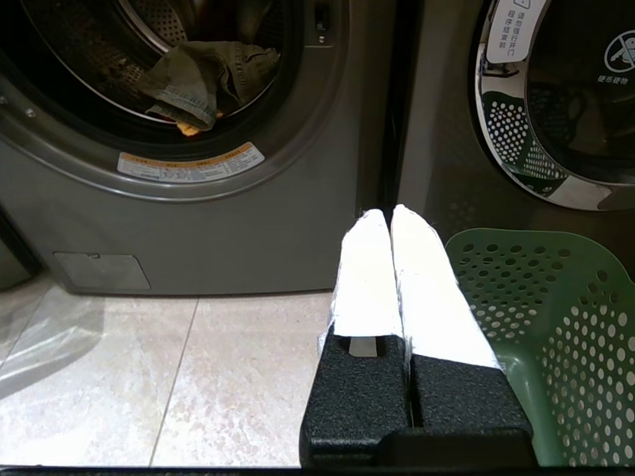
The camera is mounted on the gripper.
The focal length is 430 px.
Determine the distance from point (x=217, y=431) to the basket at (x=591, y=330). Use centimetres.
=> roughly 65.3 cm
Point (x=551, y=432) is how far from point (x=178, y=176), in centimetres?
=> roughly 79.4 cm
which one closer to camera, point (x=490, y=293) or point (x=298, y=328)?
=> point (x=490, y=293)
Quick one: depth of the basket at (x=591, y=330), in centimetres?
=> roughly 63.6 cm
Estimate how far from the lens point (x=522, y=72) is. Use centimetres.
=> roughly 52.4 cm
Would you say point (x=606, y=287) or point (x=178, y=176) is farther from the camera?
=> point (x=178, y=176)
